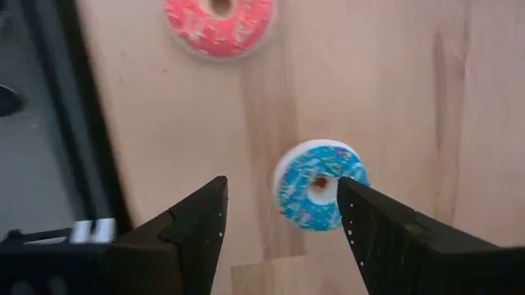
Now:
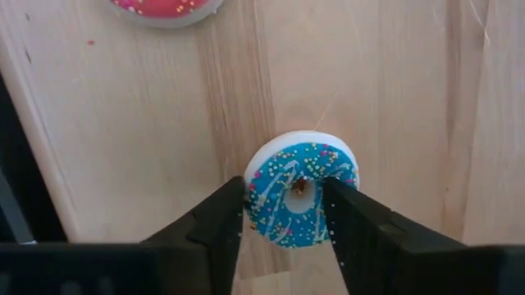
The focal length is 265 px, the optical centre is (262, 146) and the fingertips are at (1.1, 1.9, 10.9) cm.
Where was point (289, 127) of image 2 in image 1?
[309, 136]
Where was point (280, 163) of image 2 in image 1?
[305, 161]
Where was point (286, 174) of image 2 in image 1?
[311, 170]
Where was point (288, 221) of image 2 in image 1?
[310, 209]
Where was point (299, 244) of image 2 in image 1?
[316, 228]
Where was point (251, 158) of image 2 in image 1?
[277, 159]
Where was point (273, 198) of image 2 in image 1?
[300, 189]
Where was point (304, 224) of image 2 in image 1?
[323, 214]
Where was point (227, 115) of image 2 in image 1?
[260, 125]
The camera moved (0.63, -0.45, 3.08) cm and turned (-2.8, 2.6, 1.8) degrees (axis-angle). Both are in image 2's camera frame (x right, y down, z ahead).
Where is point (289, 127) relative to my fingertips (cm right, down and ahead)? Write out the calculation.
In image 1: (309, 136)
Lens distortion: small
Without the rotation = (309, 136) rotated by (2.8, -2.6, -1.8) degrees = (296, 122)
Disparity in x = 296 - 289 = 7 px, too small to triangulate
Estimated depth ≈ 10.8 cm
Right of the camera = (x - centre x) × depth / focal length = (289 - 262) × 10.8 / 265 = 1.1 cm
Down from the camera = (y - centre y) × depth / focal length = (127 - 146) × 10.8 / 265 = -0.8 cm
From the fingertips = (right, down, depth) - fingertips = (1.1, -0.8, 10.8) - (1.1, 1.9, 10.9) = (0.0, -2.7, -0.1) cm
Between the fingers? no
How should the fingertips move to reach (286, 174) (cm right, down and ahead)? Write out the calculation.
In image 1: (311, 170)
Lens distortion: small, but there's too little parallax to triangulate reliably
Estimated depth ≈ 9.7 cm
Right of the camera = (x - centre x) × depth / focal length = (286 - 262) × 9.7 / 265 = 0.9 cm
Down from the camera = (y - centre y) × depth / focal length = (174 - 146) × 9.7 / 265 = 1.0 cm
From the fingertips = (right, down, depth) - fingertips = (0.9, 1.0, 9.7) - (1.1, 1.9, 10.9) = (-0.2, -0.9, -1.2) cm
Between the fingers? maybe
